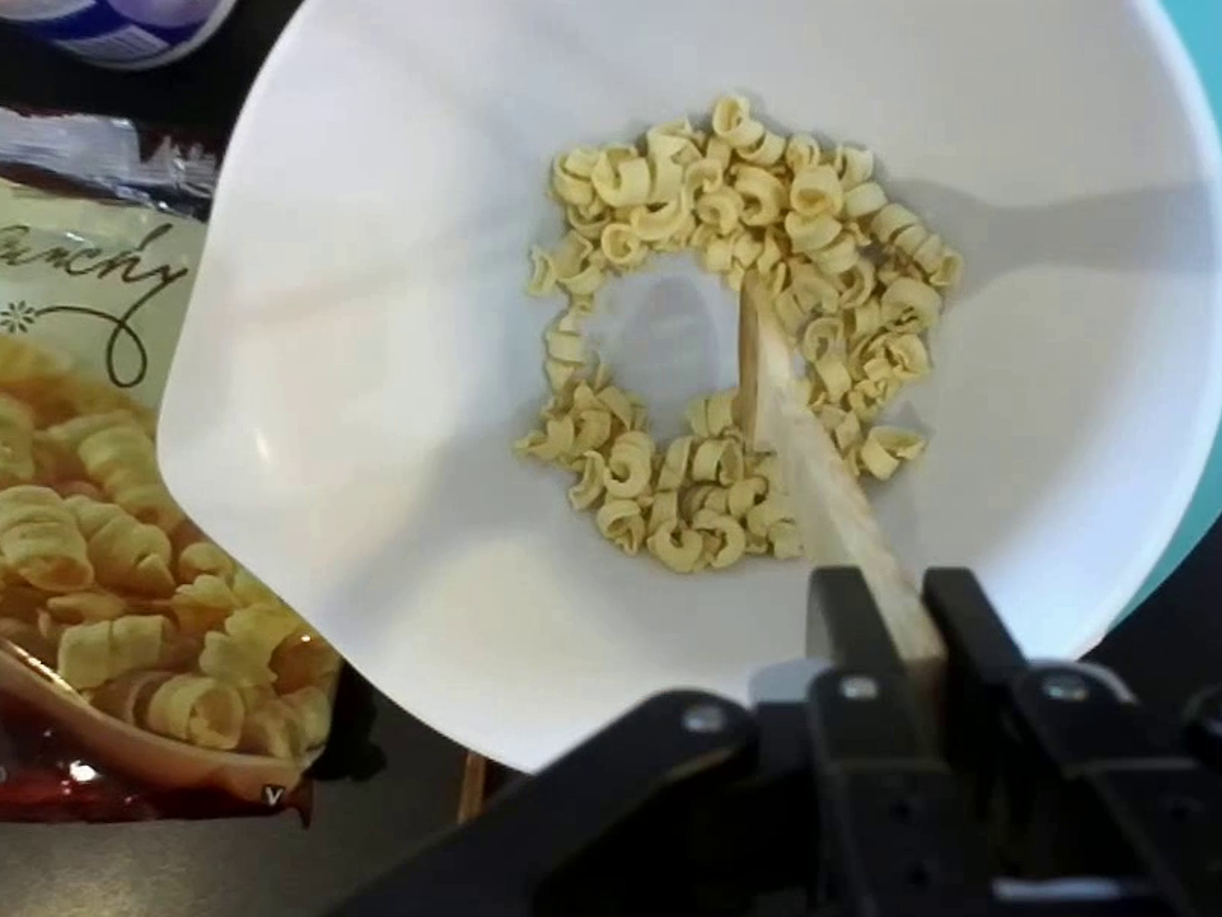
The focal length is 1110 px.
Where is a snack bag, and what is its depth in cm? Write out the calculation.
Location: (82, 678)
Edges: (32, 818), (158, 208)
Size in the image = sqrt((158 - 32)**2 + (818 - 208)**2) = 623 px
Actual size ~ 26.2 cm
Distance = focal length * actual size / size in the image = 1110 * 26.2 / 623 = 46.7 cm
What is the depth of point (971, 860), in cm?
9.2
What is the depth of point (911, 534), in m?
0.424
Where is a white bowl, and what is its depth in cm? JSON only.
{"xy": [357, 368], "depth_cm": 37.7}
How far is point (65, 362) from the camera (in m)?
0.411
